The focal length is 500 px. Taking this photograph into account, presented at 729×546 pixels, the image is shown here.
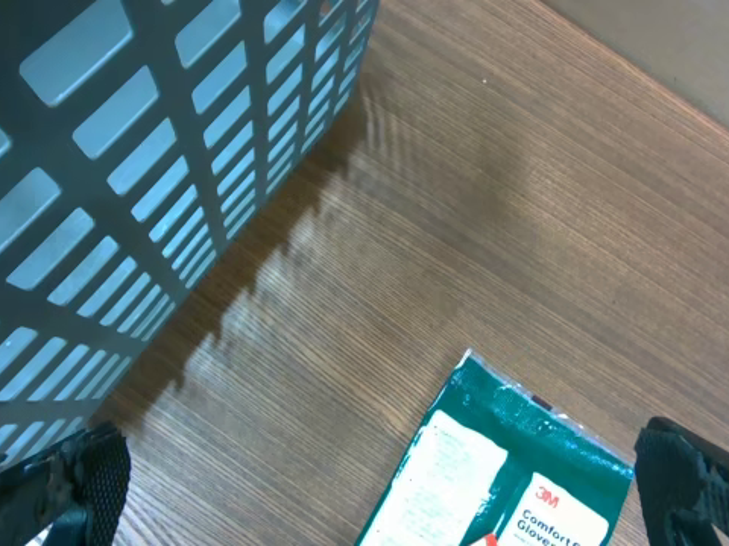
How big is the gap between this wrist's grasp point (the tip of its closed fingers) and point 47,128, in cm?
10.3

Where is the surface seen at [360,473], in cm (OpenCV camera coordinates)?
(-0.2, 12.5, 30.6)

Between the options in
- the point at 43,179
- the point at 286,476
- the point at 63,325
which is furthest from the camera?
the point at 286,476

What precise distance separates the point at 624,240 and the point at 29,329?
0.38 meters

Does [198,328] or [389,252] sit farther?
[389,252]

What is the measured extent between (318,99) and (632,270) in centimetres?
26.6

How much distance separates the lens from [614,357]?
34.5 centimetres

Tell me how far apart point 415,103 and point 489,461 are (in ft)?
0.90

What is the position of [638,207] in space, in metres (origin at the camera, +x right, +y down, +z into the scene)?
(0.221, -0.053, 0.387)

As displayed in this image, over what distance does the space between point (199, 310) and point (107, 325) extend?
0.391 ft

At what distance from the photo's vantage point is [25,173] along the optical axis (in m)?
0.12

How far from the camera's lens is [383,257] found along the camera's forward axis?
0.35 m

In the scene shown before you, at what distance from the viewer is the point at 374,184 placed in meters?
0.37

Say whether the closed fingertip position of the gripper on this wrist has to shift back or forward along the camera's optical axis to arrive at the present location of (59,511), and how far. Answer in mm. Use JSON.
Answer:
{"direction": "back", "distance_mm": 18}

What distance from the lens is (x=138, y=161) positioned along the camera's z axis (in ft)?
0.51

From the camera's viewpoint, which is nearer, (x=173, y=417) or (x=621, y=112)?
(x=173, y=417)

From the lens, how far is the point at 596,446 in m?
0.32

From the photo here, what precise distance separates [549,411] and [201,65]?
28.7 cm

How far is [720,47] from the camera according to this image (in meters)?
0.38

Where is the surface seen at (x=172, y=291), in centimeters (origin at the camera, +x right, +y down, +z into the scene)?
(-9.9, 1.0, 25.9)

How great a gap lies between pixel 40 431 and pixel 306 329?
15.5 cm

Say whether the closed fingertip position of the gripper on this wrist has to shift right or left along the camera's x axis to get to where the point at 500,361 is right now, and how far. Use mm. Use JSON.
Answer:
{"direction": "right", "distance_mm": 91}

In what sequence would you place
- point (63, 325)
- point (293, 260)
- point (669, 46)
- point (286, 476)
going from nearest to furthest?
point (63, 325) < point (286, 476) < point (293, 260) < point (669, 46)

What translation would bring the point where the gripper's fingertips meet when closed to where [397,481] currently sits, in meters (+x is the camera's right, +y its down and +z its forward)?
(0.016, 0.092, 0.200)

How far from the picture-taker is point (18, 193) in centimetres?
11.9

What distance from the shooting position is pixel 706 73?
400mm
